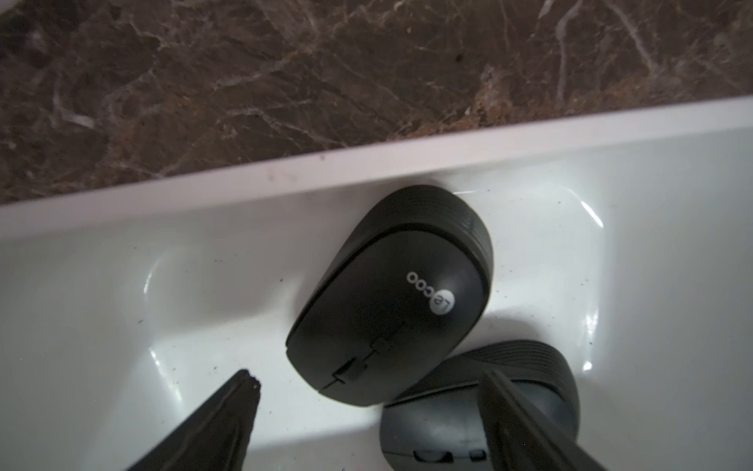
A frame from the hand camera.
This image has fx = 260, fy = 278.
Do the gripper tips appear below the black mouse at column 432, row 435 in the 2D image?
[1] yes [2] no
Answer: 2
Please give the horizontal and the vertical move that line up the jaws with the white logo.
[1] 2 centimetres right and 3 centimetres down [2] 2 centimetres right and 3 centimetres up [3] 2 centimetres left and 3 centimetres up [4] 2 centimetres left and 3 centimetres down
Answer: 2
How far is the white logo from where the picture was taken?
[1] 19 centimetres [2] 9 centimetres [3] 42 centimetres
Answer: 2
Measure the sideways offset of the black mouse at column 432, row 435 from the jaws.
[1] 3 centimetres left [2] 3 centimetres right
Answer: 2
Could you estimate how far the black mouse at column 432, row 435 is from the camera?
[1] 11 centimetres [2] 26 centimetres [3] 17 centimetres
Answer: 1
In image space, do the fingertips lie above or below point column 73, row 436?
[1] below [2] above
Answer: 2
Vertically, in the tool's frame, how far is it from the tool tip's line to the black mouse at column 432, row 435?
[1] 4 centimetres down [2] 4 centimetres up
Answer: 1
